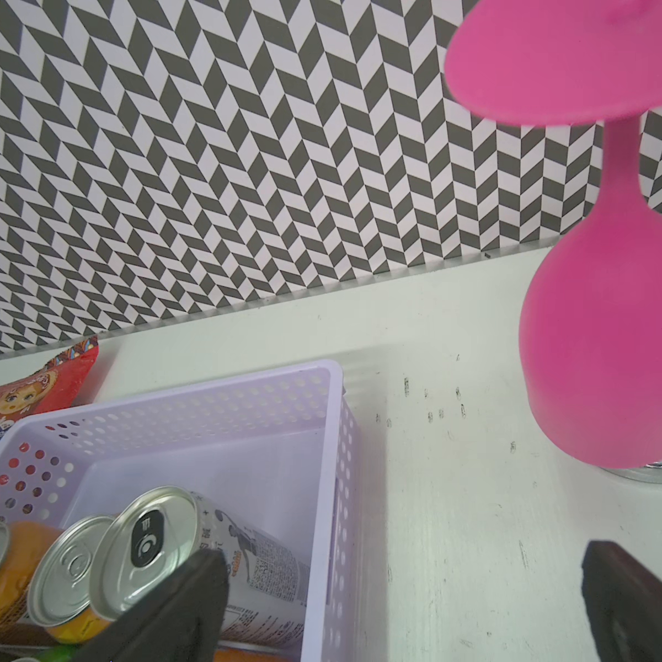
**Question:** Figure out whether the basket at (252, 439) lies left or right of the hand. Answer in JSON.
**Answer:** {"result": "left"}

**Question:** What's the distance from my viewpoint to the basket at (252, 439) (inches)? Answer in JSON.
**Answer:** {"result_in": 14.6}

